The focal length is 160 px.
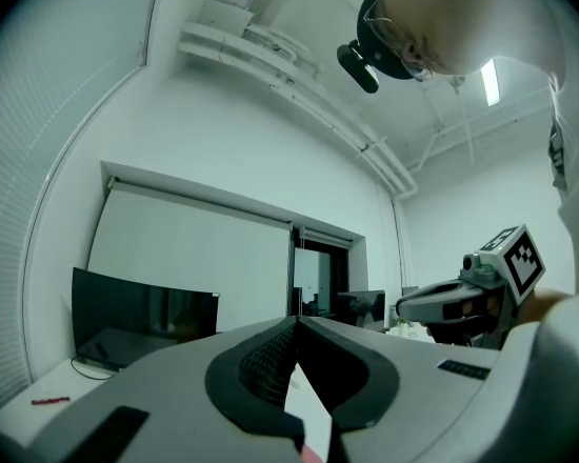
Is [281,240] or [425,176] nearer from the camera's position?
[281,240]

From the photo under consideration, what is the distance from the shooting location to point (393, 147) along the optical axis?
240.2 centimetres

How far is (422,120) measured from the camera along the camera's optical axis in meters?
1.809

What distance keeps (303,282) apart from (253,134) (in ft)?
4.563

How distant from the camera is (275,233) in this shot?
1.255 meters

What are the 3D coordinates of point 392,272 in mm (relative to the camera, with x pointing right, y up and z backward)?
(1440, -557, -1944)

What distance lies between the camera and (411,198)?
2598 mm

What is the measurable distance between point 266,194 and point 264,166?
244 millimetres

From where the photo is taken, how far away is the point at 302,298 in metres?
1.391

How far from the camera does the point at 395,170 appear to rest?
2.277 meters

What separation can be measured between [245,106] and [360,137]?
1354 millimetres

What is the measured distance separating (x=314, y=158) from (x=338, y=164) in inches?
16.45

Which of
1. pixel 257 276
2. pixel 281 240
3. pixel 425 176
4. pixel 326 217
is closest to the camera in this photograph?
pixel 257 276

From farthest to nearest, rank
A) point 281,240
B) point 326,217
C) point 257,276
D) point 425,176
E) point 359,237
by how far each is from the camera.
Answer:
point 425,176 → point 359,237 → point 326,217 → point 281,240 → point 257,276

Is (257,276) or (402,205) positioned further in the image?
(402,205)

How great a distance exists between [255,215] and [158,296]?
0.842 m

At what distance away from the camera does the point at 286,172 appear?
4.249 feet

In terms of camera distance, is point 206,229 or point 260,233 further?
point 260,233

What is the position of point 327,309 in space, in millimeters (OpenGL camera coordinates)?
(401, -821, -1519)

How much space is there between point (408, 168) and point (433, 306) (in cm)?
347.1

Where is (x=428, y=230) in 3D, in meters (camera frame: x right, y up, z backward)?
(2.416, 0.042, -2.220)

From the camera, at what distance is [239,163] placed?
42.07 inches

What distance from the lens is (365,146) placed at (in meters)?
1.746
